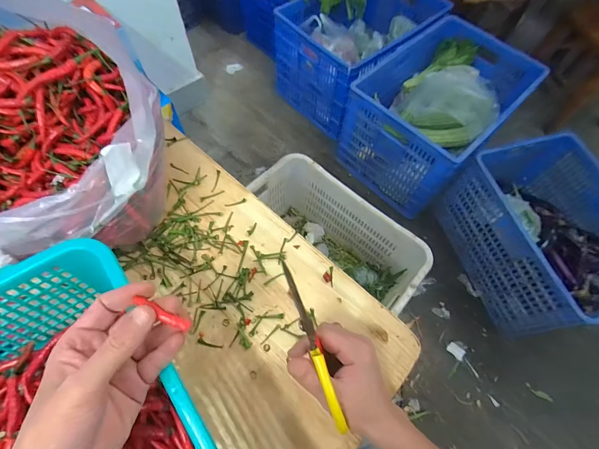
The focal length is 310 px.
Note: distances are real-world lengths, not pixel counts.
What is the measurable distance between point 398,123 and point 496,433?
3.544 feet

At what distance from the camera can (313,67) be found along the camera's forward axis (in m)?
1.334

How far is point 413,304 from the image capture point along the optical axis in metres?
1.214

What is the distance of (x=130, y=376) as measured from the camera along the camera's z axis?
0.259 meters

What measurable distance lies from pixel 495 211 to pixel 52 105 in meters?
1.182

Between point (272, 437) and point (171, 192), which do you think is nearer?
point (272, 437)

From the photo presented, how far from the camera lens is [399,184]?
4.129 ft

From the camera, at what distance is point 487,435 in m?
1.010

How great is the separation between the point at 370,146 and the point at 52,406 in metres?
1.219

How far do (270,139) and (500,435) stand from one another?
1445 millimetres

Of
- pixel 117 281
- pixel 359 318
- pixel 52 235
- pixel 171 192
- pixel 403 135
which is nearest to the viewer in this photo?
pixel 117 281

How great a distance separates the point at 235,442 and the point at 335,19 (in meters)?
1.640

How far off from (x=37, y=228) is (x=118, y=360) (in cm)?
20.6

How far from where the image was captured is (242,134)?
1.493m

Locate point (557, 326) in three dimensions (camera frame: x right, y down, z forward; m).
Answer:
(0.746, 0.293, 0.893)

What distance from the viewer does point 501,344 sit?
44.91 inches

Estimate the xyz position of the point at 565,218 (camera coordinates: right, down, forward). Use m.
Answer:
(1.029, -0.022, 1.201)

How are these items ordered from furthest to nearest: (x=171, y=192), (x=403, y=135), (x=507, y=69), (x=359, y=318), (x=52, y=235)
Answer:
(x=507, y=69) > (x=403, y=135) > (x=171, y=192) > (x=359, y=318) > (x=52, y=235)

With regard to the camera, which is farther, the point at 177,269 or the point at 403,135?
the point at 403,135

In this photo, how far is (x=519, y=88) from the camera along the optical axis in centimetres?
122.1

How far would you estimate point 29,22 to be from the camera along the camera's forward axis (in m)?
0.431

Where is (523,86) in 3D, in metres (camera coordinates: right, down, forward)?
(0.863, -0.531, 1.200)

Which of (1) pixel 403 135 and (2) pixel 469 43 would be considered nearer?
(1) pixel 403 135
